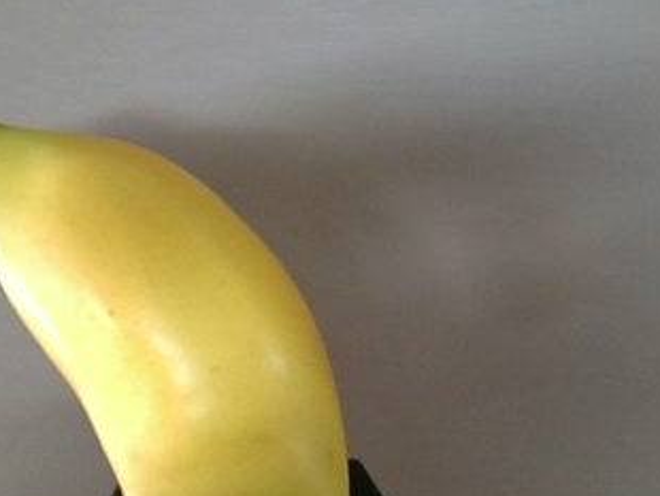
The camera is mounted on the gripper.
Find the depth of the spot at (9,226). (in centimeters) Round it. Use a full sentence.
The camera sees the spot at (9,226) at a depth of 12 centimeters.
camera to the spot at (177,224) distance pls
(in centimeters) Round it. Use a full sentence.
The z-distance from the camera to the spot at (177,224) is 12 centimeters.
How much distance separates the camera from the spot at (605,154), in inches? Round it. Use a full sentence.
The distance from the camera to the spot at (605,154) is 8 inches.
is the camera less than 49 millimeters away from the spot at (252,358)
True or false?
false
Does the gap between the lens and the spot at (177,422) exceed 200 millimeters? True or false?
false
